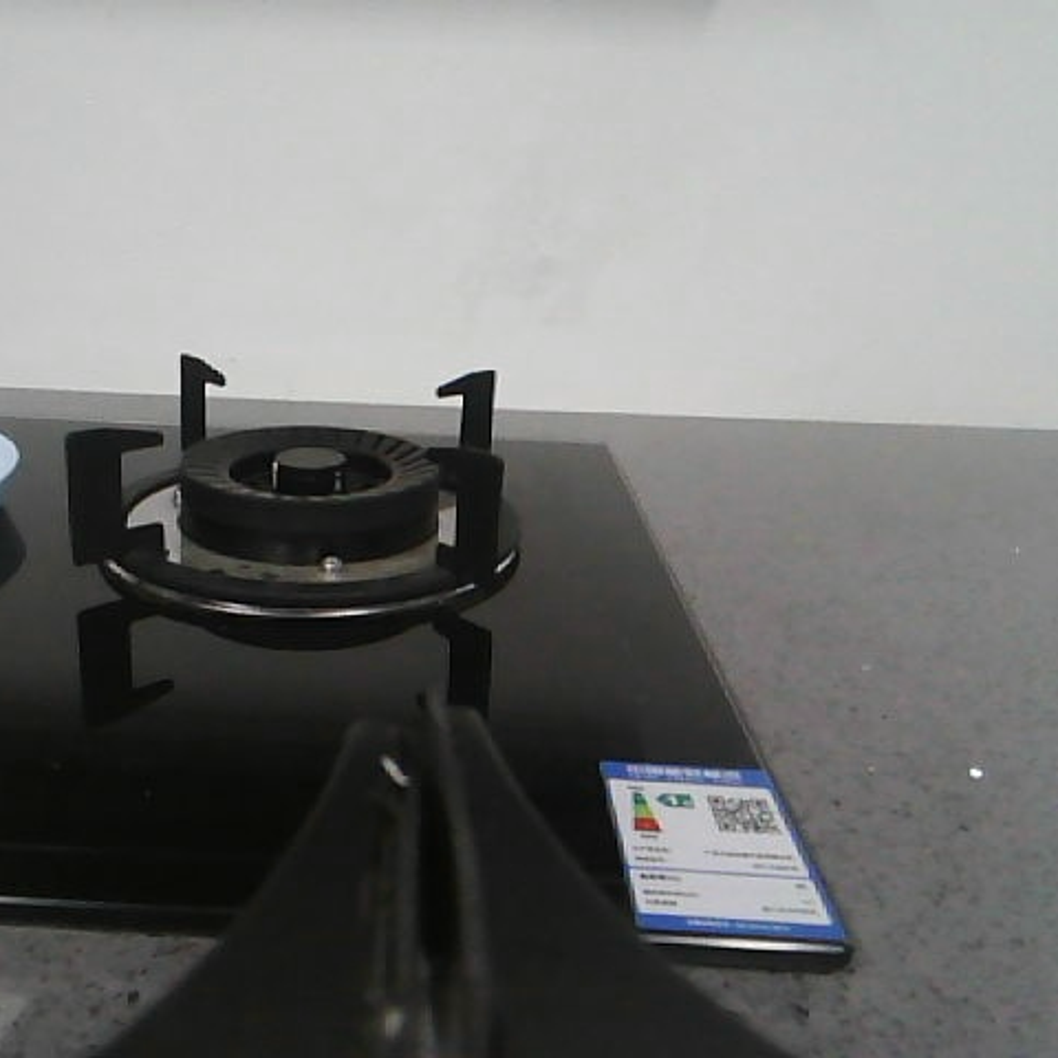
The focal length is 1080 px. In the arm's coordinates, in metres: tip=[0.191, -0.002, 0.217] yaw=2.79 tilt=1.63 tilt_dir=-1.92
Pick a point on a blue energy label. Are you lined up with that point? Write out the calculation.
Blue energy label: at (719, 849)
Spot straight below the gripper: below the image
Error right in the image ~ 0.075 m
Error up in the image ~ 0.130 m
Image right, in the arm's axes = (cos(yaw), sin(yaw)) = (cos(2.79), sin(2.79)) = (-0.939, 0.344)
Image up, in the arm's axes = (-sin(yaw), cos(yaw)) = (-0.344, -0.939)
Move = error right * image right + error up * image up = 0.075 * (-0.939, 0.344) + 0.130 * (-0.344, -0.939) = (-0.115, -0.096) m
Goal = tip + move = (0.191, -0.002) + (-0.115, -0.096) = (0.076, -0.098) m
Distance to move = sqrt((-0.115)**2 + (-0.096)**2) = 0.150 m
Lined up (within 0.02 m)? 0.150 >= 0.02, so no
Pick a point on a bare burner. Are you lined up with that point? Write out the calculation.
Bare burner: at (305, 510)
Spot straight below the gripper: below the image
Error right in the image ~ -0.040 m
Error up in the image ~ 0.288 m
Image right, in the arm's axes = (cos(yaw), sin(yaw)) = (cos(2.79), sin(2.79)) = (-0.939, 0.344)
Image up, in the arm's axes = (-sin(yaw), cos(yaw)) = (-0.344, -0.939)
Move = error right * image right + error up * image up = -0.040 * (-0.939, 0.344) + 0.288 * (-0.344, -0.939) = (-0.062, -0.284) m
Goal = tip + move = (0.191, -0.002) + (-0.062, -0.284) = (0.129, -0.286) m
Distance to move = sqrt((-0.062)**2 + (-0.284)**2) = 0.291 m
Lined up (within 0.02 m)? 0.291 >= 0.02, so no
